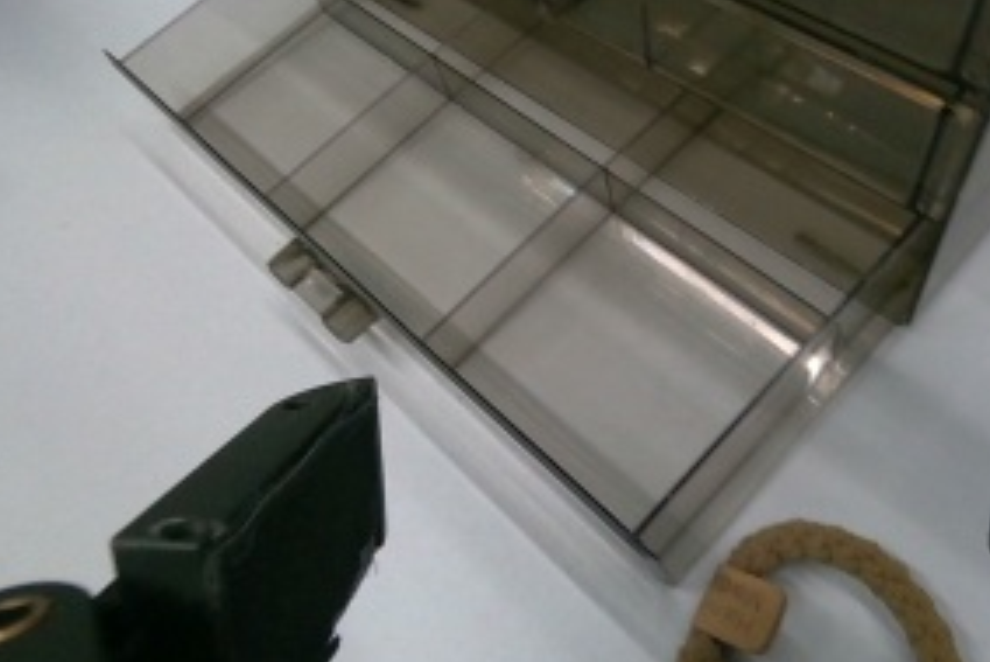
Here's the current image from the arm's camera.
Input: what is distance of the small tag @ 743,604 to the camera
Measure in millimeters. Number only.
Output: 151
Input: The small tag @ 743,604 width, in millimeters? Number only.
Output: 15
